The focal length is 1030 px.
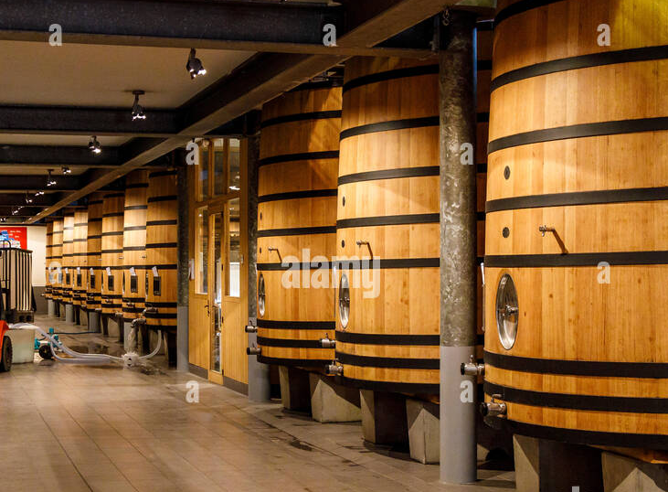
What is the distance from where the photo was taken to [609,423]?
232 inches

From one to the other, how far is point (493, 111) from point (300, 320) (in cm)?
484

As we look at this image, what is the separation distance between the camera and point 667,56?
5909 mm

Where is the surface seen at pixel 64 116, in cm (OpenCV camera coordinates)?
(-360, -172, 1394)

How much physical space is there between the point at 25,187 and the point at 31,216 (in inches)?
566

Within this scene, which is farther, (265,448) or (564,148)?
(265,448)

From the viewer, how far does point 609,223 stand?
5.96 metres

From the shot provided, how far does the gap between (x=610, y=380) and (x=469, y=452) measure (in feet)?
7.65

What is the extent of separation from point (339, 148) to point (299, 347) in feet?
7.66

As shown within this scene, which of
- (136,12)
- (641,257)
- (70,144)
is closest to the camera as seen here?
(641,257)

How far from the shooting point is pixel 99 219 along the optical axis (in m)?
28.0

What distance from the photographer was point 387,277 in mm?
8824

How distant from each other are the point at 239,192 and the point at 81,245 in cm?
1806

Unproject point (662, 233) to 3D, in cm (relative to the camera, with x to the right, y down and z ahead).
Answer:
(184, -7, 579)

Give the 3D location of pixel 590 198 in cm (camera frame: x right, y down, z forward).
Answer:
(150, -27, 606)

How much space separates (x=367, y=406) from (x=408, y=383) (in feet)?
4.75

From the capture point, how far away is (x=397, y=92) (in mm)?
9027

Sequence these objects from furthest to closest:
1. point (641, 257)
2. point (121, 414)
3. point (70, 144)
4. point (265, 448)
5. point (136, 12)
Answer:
point (70, 144), point (121, 414), point (265, 448), point (136, 12), point (641, 257)

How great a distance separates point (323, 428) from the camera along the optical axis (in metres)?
11.2

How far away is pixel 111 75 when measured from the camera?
1164 cm

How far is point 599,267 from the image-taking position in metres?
5.99

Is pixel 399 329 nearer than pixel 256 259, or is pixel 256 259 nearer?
pixel 399 329

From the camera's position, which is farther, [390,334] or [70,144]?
[70,144]
